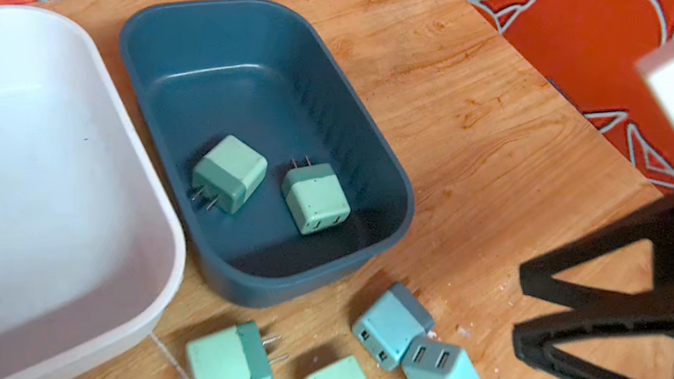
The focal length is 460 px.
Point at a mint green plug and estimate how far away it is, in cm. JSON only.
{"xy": [226, 173], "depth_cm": 34.9}
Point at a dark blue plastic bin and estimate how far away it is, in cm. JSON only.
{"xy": [230, 67], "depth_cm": 43.9}
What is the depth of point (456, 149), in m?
0.479
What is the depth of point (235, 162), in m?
0.356
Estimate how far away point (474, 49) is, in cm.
58.6
